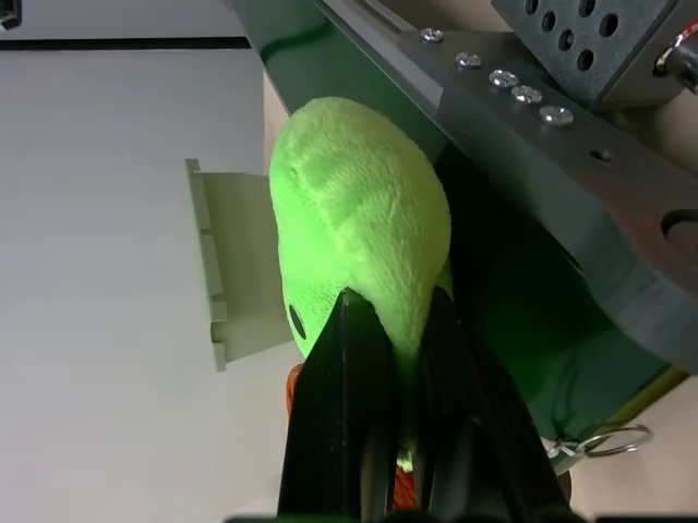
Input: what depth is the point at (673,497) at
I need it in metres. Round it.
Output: 0.14
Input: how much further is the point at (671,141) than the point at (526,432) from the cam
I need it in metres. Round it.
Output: 0.06
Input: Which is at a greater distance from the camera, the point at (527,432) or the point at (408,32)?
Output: point at (408,32)
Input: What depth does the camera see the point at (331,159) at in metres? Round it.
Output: 0.09
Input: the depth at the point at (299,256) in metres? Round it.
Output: 0.10
